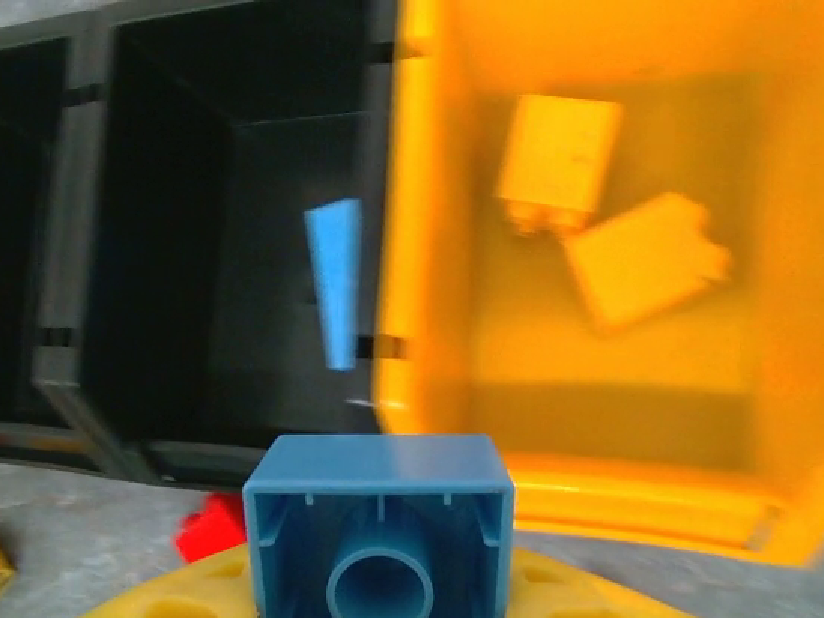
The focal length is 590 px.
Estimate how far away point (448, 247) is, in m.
0.19
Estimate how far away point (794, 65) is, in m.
0.17
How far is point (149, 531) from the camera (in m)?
0.28
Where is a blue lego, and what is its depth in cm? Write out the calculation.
Position in the image: (381, 534)
Endpoints: (253, 578), (507, 578)
Span in the image = 507 − 253 = 254 px
Actual span ≈ 3.0 cm
Distance = focal length × actual span / span in the image = 590 × 3.0 / 254 = 7.0 cm
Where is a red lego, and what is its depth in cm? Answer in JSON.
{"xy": [214, 530], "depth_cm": 25.1}
